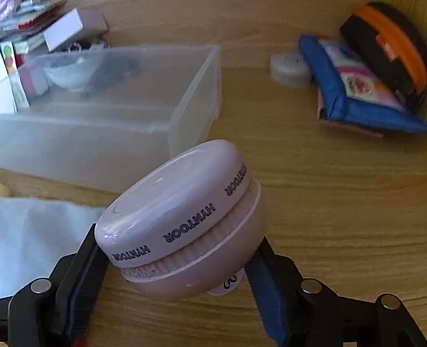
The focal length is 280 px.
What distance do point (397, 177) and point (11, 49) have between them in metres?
0.508

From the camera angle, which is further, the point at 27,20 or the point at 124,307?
the point at 27,20

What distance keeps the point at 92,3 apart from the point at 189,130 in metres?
0.319

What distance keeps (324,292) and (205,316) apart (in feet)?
0.364

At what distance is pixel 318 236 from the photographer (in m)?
0.209

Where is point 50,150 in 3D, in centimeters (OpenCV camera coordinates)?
(-14.2, -1.9, 21.9)

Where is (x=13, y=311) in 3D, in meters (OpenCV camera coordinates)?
(-0.051, 0.038, 0.055)

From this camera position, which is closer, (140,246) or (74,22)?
(140,246)

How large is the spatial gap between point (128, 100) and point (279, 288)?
0.328 meters

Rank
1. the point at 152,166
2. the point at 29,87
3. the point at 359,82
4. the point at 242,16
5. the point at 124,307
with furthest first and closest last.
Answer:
the point at 242,16 > the point at 29,87 > the point at 359,82 > the point at 152,166 > the point at 124,307

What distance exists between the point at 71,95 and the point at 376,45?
40.6cm

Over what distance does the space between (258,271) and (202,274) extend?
21 millimetres

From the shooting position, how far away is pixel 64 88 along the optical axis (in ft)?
1.165

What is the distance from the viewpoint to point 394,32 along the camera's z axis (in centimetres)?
24.7

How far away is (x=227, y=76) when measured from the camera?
419 millimetres

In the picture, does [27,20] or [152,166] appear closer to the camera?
[152,166]

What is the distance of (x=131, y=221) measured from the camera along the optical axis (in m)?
0.080

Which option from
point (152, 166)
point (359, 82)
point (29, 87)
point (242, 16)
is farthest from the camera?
point (242, 16)

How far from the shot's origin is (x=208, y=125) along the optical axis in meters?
0.300

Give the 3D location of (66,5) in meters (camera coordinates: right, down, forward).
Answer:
(-0.233, -0.277, 0.360)

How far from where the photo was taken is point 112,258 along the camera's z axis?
8.5 centimetres

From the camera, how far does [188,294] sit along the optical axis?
8.7 centimetres

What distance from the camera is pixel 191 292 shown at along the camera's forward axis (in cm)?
8.6
